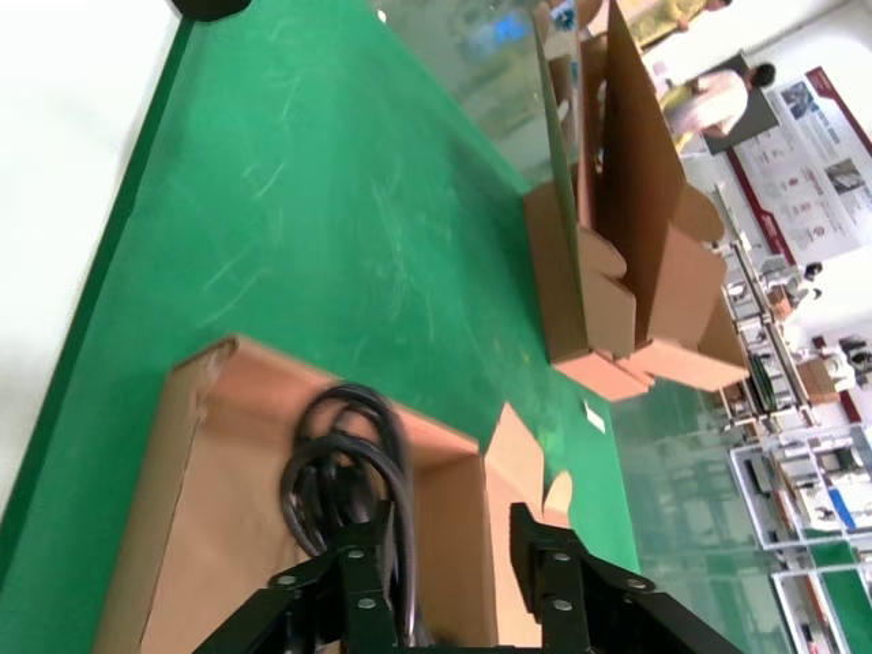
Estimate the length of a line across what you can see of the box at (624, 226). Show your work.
True size ≈ 38.6 cm
Opposite edges: (593, 41), (651, 385)
Apparent size = √((651 − 593)² + (385 − 41)²) = 349 px
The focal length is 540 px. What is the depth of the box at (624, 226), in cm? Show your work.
Distance from the camera = focal length × true size / apparent size = 540 × 38.6 / 349 = 59.7 cm
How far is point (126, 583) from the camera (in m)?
0.179
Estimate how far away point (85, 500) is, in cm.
19.7
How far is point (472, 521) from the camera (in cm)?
30.6
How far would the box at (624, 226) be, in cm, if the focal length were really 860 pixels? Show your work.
Distance from the camera = focal length × true size / apparent size = 860 × 38.6 / 349 = 95.1 cm
